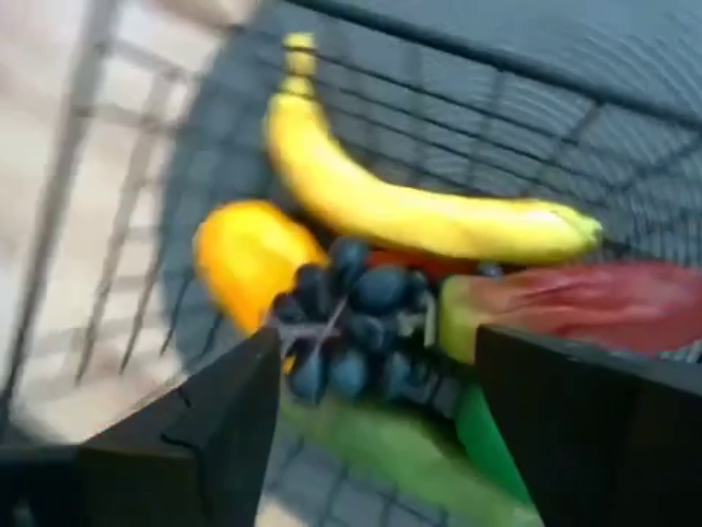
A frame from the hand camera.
In this picture, how far from the camera is the point at column 395, row 218, in millimetres? -> Roughly 218 millimetres
How far is the yellow banana at pixel column 423, row 208 from me, looking through this camera, in millimetres? -> Roughly 217 millimetres
Check whether the distance from the camera to the red chili at pixel column 612, row 300 exceeds 91 millimetres. -> Yes
